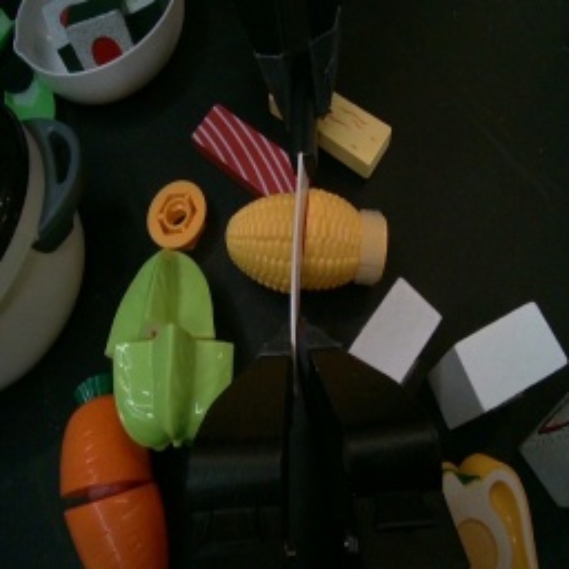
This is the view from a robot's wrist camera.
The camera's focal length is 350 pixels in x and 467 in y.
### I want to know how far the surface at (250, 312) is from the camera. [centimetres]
18.5

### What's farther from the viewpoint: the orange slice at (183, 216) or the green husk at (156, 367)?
orange slice

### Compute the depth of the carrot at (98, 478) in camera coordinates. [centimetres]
13.4

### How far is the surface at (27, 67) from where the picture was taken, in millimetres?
261

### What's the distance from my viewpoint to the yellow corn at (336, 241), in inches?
6.2

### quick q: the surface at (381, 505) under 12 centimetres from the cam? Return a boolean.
True

